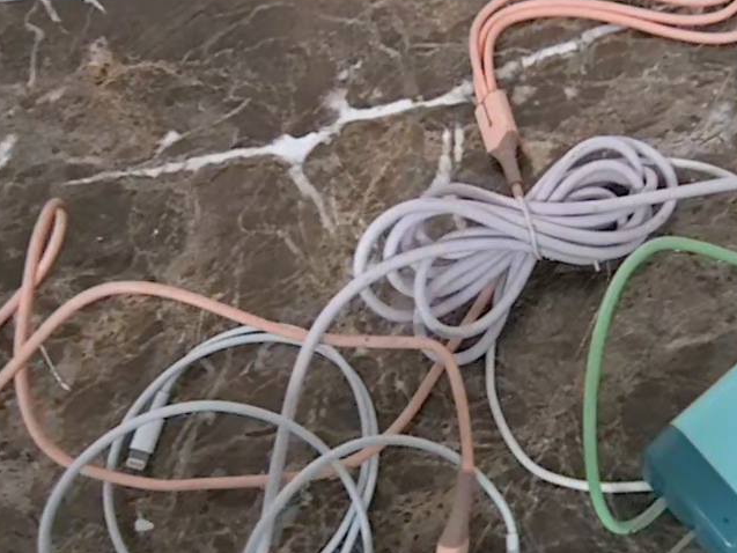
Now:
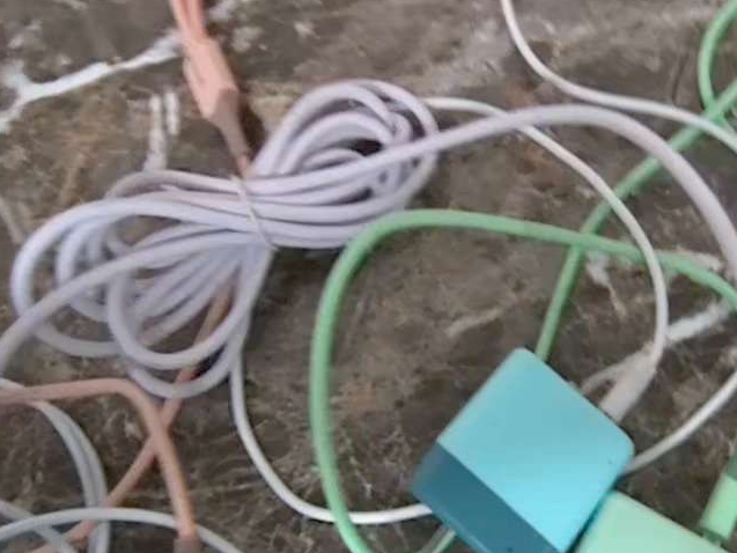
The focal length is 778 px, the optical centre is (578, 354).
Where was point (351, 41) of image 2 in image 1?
[608, 106]
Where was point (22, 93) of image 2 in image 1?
[343, 114]
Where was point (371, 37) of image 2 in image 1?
[625, 105]
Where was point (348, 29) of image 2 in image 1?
[607, 97]
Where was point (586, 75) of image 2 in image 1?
out of view
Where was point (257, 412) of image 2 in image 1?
[503, 388]
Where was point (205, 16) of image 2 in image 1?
[495, 73]
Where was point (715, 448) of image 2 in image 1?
out of view
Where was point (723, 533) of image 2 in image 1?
out of view
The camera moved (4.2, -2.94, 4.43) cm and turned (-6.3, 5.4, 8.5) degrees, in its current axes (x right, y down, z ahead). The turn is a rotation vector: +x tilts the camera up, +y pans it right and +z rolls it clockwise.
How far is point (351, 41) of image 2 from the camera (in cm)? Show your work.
Same point in image 1: (608, 106)
Lens distortion: small, but non-square pixels can throw off triangulation
Depth ≈ 25.9 cm
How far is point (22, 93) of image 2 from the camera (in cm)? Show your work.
Same point in image 1: (343, 114)
Lens distortion: small, but non-square pixels can throw off triangulation
Depth ≈ 26.2 cm
